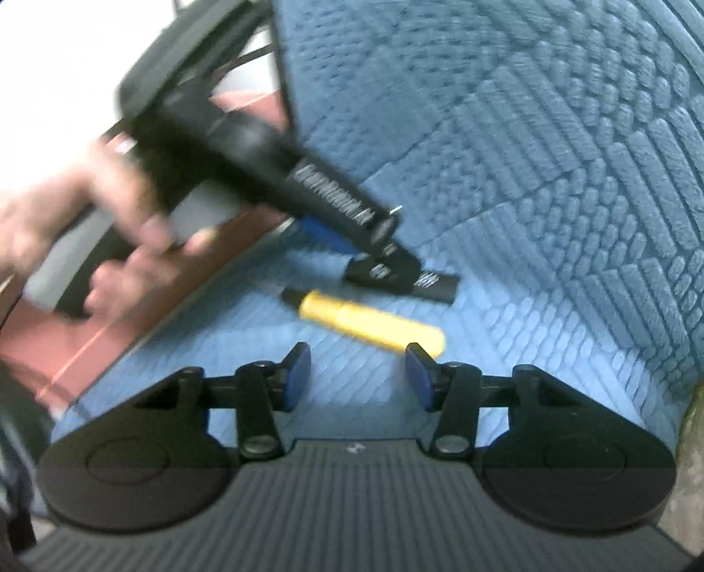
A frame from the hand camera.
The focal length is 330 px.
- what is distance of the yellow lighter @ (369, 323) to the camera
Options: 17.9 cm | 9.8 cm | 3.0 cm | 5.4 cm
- 17.9 cm
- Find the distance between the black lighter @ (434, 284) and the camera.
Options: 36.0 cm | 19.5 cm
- 19.5 cm
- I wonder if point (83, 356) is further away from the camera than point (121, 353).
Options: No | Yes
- No
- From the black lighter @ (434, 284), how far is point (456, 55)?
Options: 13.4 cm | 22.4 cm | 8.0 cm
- 13.4 cm
